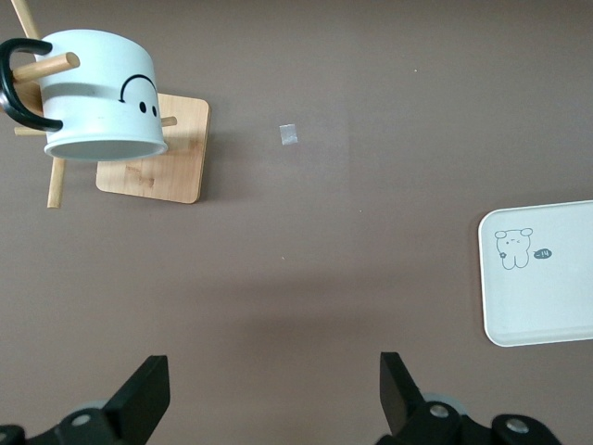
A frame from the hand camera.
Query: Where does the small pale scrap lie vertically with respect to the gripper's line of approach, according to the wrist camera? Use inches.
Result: up by 6.9
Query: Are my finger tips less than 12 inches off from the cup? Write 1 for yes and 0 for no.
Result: 1
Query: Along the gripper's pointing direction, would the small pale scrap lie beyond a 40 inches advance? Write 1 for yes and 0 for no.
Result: 0
